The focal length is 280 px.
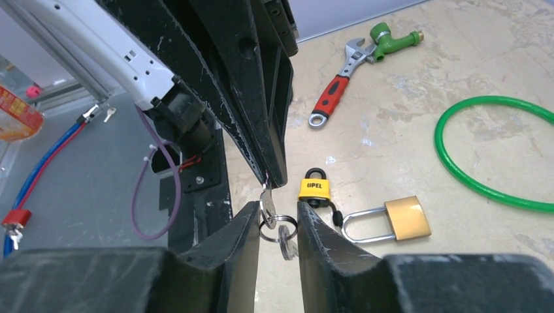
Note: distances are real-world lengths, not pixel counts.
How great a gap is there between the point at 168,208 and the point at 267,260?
20.2 cm

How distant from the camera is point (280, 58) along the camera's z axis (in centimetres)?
17.0

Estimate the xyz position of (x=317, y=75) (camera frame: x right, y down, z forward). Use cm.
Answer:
(7.3, -17.8, 59.7)

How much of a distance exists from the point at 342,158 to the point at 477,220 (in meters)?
0.21

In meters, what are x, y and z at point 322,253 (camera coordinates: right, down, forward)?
(0.011, 0.026, 0.079)

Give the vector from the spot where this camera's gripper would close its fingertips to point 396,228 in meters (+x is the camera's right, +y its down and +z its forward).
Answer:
(0.155, 0.065, 0.230)

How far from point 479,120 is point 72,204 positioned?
0.75 m

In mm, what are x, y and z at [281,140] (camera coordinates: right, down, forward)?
(0, -12, 170)

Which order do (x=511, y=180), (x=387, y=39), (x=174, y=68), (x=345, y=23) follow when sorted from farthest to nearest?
(x=345, y=23) > (x=387, y=39) > (x=511, y=180) > (x=174, y=68)

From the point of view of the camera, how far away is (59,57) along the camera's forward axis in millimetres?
610

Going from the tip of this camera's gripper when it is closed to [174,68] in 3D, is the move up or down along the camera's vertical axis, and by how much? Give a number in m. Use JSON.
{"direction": "up", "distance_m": 0.067}

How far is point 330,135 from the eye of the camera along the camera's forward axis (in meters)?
0.51

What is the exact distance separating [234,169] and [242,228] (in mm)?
418

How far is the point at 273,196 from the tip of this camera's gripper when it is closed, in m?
0.32

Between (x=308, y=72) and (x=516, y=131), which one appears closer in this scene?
(x=516, y=131)

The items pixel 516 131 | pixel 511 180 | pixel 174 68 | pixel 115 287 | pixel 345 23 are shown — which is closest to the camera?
pixel 115 287

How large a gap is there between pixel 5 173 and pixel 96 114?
232 millimetres

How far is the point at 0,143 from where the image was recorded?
697mm

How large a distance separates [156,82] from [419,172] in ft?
1.36

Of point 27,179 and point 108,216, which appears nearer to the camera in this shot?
point 108,216

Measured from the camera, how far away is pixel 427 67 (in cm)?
54.2

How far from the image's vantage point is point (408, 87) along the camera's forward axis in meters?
0.52

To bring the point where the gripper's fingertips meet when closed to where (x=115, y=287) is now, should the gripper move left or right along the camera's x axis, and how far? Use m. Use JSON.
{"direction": "left", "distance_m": 0.016}

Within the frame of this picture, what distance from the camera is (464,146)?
436mm

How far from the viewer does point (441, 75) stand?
1.711 feet

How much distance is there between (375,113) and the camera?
50.9 centimetres

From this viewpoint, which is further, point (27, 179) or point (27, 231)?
point (27, 179)
